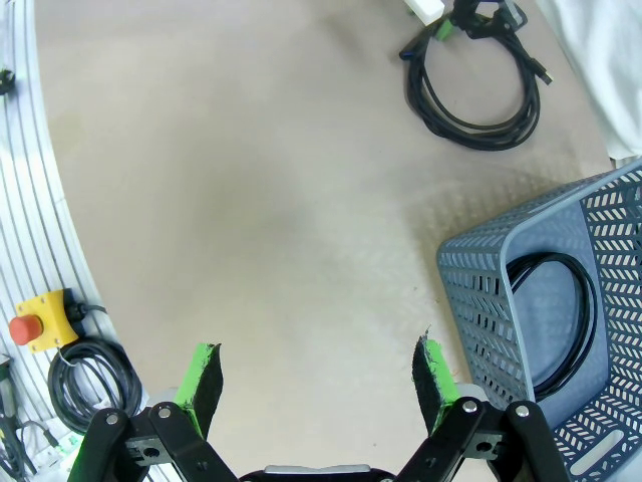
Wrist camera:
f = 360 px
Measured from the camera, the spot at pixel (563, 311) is 14 inches away.
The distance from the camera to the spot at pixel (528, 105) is 13 inches.
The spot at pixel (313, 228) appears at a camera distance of 13 inches.
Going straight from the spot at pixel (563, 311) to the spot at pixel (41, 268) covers 27 inches.
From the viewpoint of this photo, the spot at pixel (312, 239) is 13 inches away.
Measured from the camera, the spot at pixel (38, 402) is 17 inches away.
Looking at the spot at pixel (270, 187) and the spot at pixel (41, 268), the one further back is the spot at pixel (41, 268).
